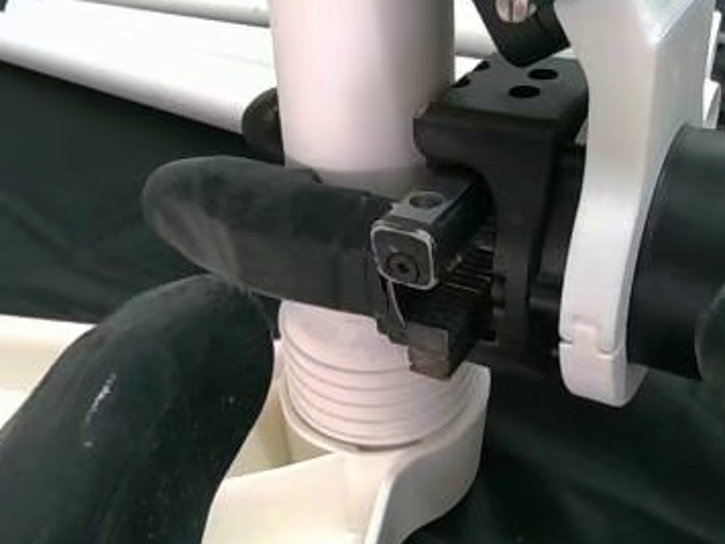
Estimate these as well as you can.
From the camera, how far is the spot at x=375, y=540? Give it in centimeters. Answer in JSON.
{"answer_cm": 19.4}
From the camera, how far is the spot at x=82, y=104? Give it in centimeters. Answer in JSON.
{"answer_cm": 42.9}
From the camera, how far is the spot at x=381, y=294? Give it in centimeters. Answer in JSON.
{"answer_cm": 15.2}
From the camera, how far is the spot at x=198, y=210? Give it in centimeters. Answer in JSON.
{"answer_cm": 16.6}
